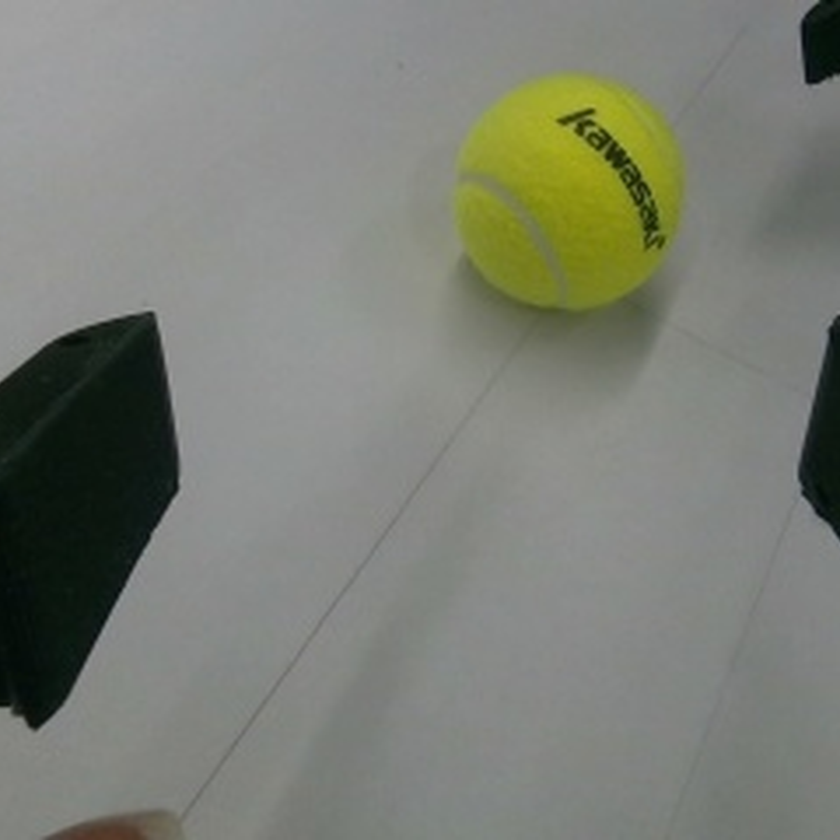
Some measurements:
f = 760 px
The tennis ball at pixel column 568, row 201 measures 6.2 centimetres across.
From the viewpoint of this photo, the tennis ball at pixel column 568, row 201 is 19.7 centimetres away.
